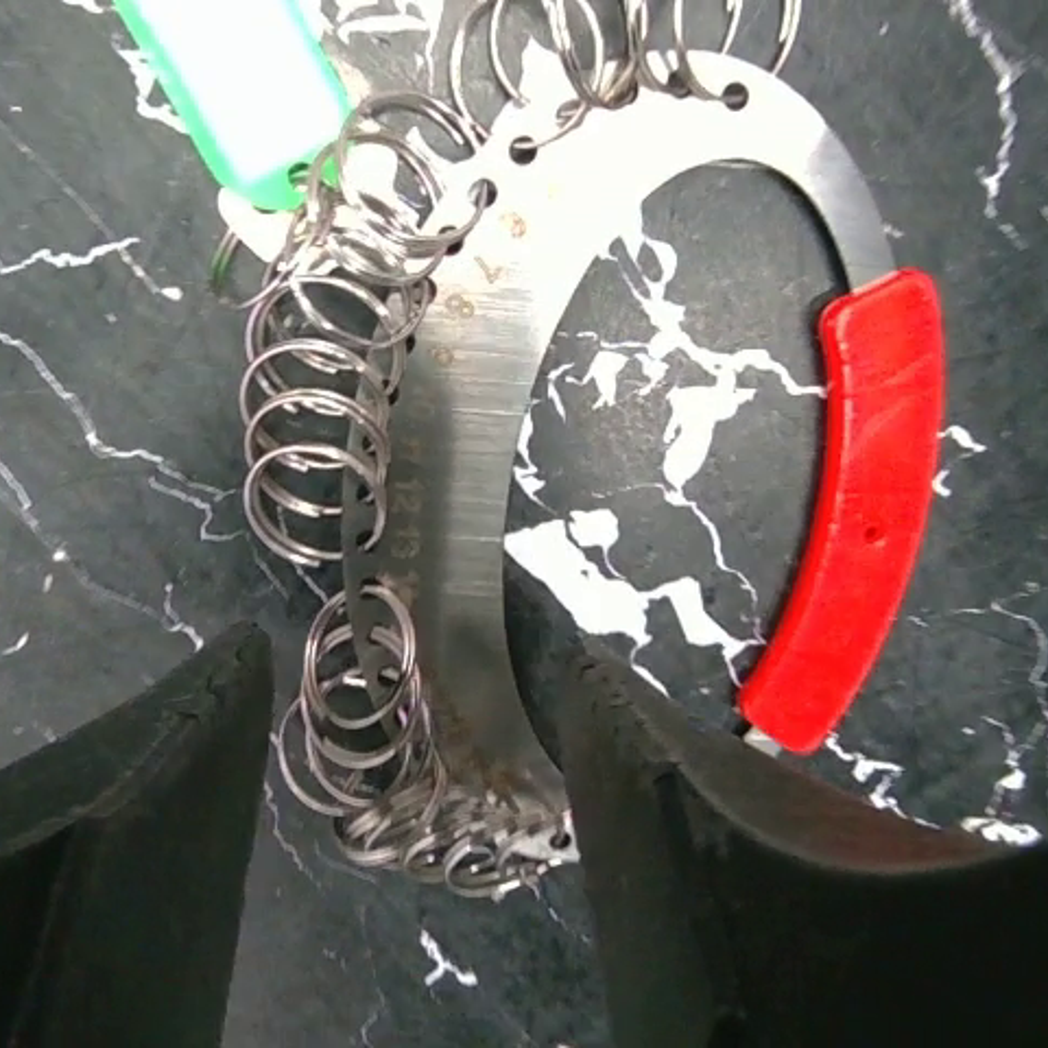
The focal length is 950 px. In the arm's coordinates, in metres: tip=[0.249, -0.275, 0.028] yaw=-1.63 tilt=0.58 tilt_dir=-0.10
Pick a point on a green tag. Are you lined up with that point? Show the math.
Green tag: pixel (247, 77)
Where the gripper would land: (410, 619)
Gap right in the picture ≈ -0.023 m
Gap up in the picture ≈ 0.084 m
Picture right, in the arm's axes = (cos(yaw), sin(yaw)) = (cos(-1.63), sin(-1.63)) = (-0.059, -0.998)
Picture up, in the arm's axes = (-sin(yaw), cos(yaw)) = (0.998, -0.059)
Move = gap right * picture right + gap up * picture up = -0.023 * (-0.059, -0.998) + 0.084 * (0.998, -0.059) = (0.085, 0.018) m
Target = tip + move = (0.249, -0.275) + (0.085, 0.018) = (0.334, -0.257) m
Distance to move = sqrt(0.085^2 + 0.018^2) = 0.087 m
Lined up (within 0.02 m)? 0.087 >= 0.02, so no
